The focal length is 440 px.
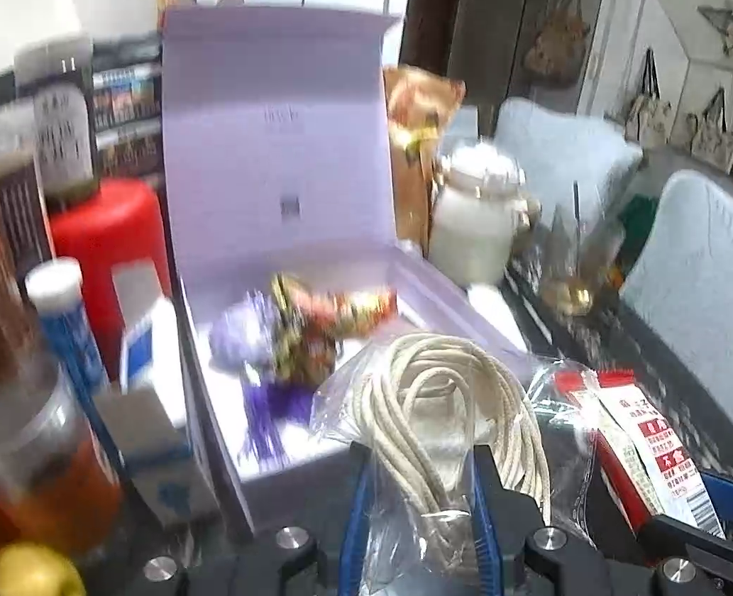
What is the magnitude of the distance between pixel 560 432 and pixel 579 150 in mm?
744

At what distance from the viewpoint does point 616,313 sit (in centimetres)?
49.0

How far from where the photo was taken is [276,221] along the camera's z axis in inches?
15.50

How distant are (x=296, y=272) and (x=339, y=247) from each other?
0.048m

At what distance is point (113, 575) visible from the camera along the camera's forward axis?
7.44 inches

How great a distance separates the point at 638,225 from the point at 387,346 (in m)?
2.154

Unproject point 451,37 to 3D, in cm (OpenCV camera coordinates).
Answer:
(68.7, -237.0, 337.1)

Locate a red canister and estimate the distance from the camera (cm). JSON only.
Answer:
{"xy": [113, 246], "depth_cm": 24.6}

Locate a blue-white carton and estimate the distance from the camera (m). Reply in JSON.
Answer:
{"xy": [156, 431], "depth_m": 0.186}

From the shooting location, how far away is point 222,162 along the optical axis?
36.3 cm

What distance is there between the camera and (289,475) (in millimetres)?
216

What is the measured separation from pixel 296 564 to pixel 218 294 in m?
0.336

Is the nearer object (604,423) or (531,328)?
(604,423)

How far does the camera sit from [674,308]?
477 mm

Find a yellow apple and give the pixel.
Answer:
[39,587]

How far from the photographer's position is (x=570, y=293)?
1.515ft

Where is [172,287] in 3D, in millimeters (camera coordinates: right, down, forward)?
(-174, -13, 365)

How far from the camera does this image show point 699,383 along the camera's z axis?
1.250ft

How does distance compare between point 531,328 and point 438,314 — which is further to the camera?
point 531,328

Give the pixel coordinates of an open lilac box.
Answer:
(220,402)

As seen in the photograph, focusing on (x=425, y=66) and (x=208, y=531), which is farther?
(x=425, y=66)
